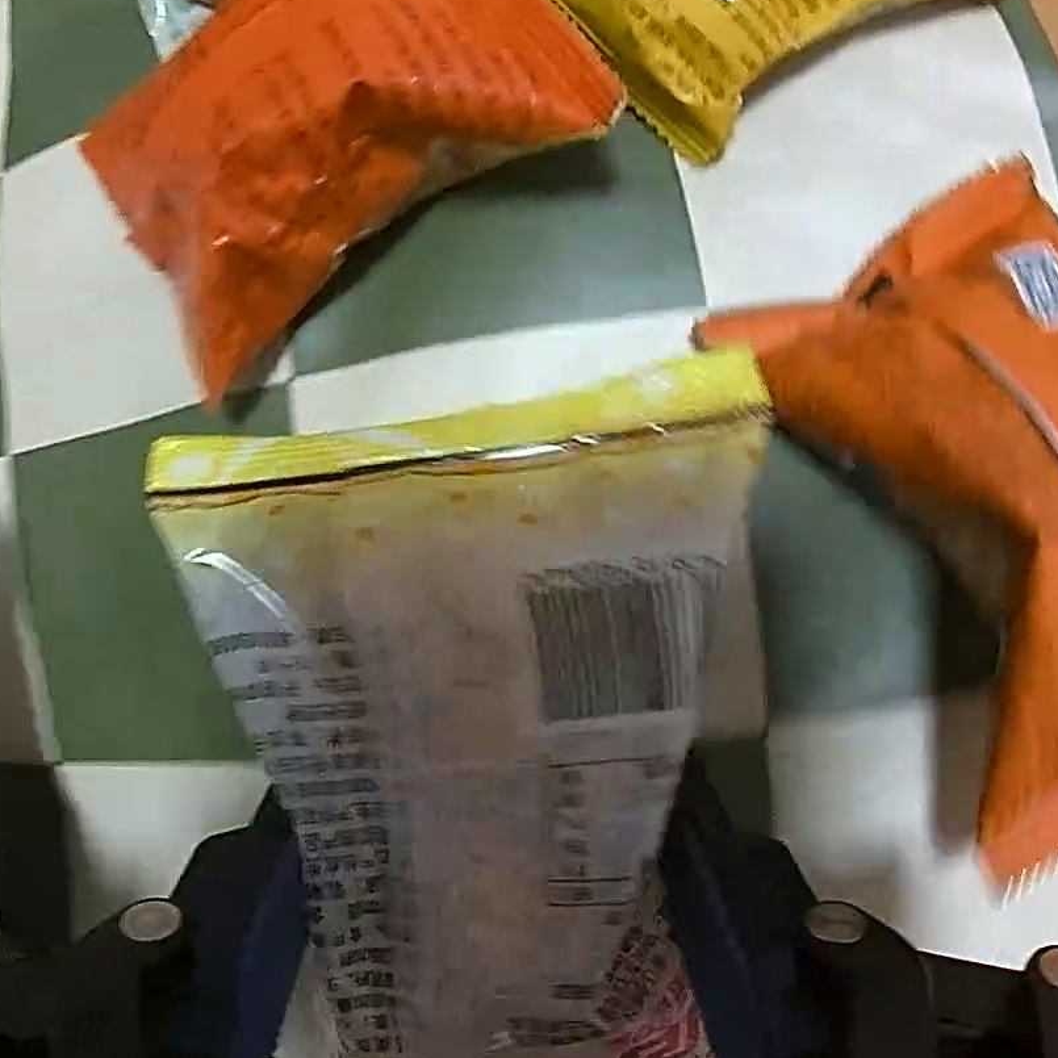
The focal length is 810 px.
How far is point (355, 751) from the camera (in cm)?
9.2
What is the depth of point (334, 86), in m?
0.109
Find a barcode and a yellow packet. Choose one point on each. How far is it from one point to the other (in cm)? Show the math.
Barcode: pixel (615, 628), depth ≈ 8.7 cm
Yellow packet: pixel (455, 622), depth ≈ 8.8 cm
Gap in the image plane ≈ 1.7 cm
Depth gap = 8.8 - 8.7 = 0.1 cm
Straight-line distance = √(gap in the image plane² + depth gap²) = √(1.7² + 0.1²) = 1.7 cm
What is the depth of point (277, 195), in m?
0.116
